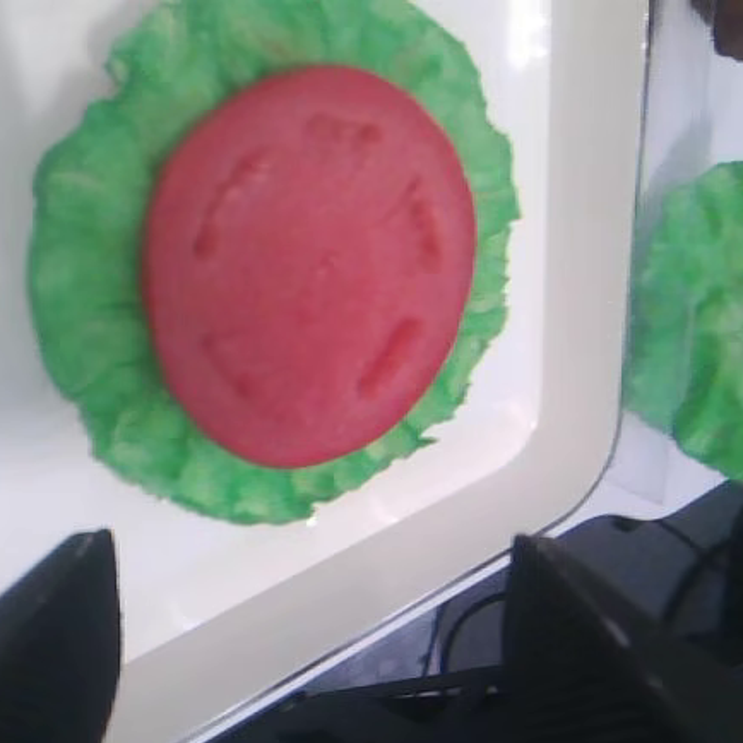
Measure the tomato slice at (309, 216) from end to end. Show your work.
Actual span ~ 8.1 cm
Endpoints: (309, 67), (309, 464)
Span in pixels = 464 - 67 = 397 px
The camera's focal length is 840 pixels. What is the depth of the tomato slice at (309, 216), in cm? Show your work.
Depth = focal length * actual span / span in pixels = 840 * 8.1 / 397 = 17.1 cm
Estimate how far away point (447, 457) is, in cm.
27.2
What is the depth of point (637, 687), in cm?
7.9
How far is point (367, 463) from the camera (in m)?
0.216
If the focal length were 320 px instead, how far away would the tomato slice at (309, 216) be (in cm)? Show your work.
Depth = focal length * actual span / span in pixels = 320 * 8.1 / 397 = 6.5 cm
